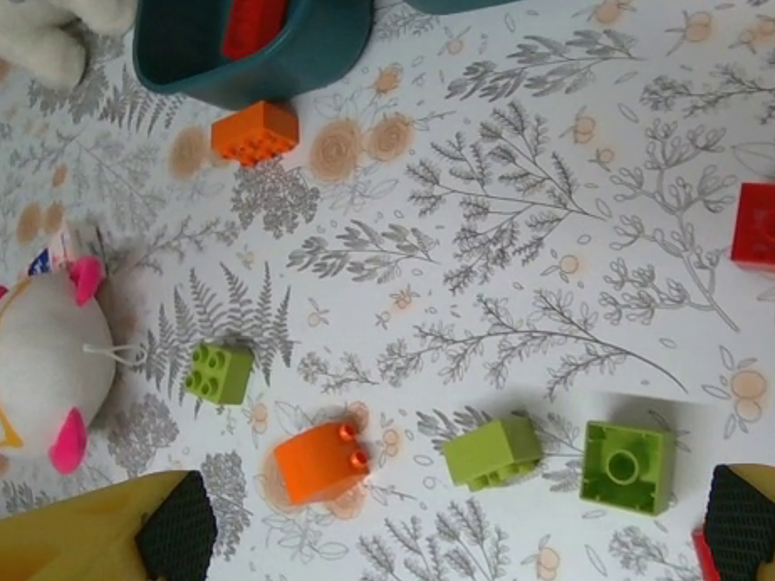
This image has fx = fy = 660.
[request] Is the orange lego located at (x=322, y=462)'s center x pixel coordinate less than the green lego located at (x=499, y=450)'s?
[reply] yes
[request] Suppose wrapping paper unrolled sideways across the frame reached the green lego located at (x=499, y=450) first and the orange lego located at (x=322, y=462) second. Which edge, right or left, did it start at?
[reply] right
